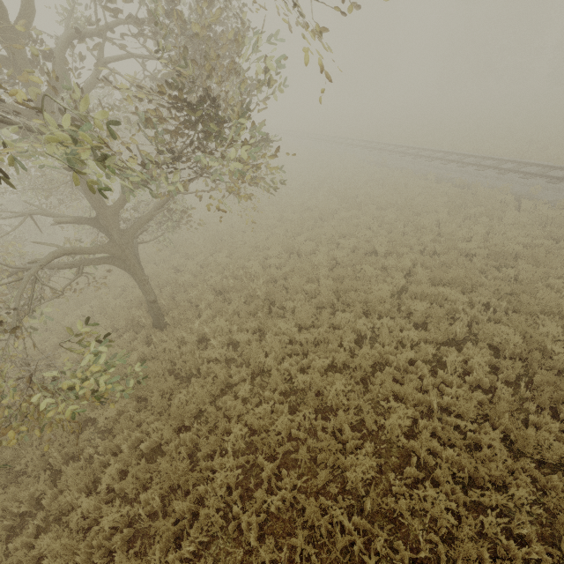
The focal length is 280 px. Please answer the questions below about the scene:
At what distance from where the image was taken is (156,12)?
4062 mm

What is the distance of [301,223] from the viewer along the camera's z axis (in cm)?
1470

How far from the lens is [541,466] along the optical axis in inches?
207

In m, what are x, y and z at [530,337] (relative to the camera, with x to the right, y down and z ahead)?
(6.69, 1.48, 7.57)

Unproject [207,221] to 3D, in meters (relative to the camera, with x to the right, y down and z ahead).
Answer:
(-4.16, -3.37, 15.74)

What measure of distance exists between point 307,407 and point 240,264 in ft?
24.1

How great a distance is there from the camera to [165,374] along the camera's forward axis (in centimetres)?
809

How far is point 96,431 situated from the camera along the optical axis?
23.4ft

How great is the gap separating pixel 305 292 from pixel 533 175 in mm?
14135

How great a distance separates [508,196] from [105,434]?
59.3 feet

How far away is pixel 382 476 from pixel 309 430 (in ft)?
5.42

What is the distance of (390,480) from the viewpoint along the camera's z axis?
5402 millimetres

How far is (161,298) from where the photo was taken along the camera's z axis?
10562mm

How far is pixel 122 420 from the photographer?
669cm

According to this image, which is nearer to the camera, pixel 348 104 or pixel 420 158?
pixel 420 158

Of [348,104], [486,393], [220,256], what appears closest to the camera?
[486,393]

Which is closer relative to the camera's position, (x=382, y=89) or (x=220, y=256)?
(x=220, y=256)

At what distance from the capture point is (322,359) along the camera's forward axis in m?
7.34

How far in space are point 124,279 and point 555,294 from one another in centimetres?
1495

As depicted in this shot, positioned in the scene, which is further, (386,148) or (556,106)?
(556,106)

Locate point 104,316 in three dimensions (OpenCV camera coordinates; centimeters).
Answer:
(-678, 133, 1077)

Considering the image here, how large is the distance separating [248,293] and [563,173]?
17.3 m

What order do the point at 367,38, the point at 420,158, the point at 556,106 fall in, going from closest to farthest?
the point at 420,158 < the point at 556,106 < the point at 367,38
